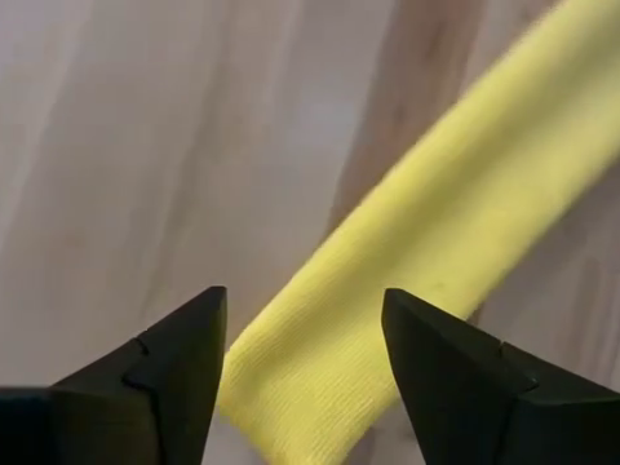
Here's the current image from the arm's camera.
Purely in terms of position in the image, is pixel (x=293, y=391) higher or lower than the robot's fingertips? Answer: Lower
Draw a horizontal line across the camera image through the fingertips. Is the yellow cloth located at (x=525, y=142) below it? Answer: No
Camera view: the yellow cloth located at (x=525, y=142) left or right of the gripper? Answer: Right
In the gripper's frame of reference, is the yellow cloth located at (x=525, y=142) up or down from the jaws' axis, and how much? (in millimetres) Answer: 30 millimeters up
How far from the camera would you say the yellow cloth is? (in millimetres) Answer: ~200 millimeters
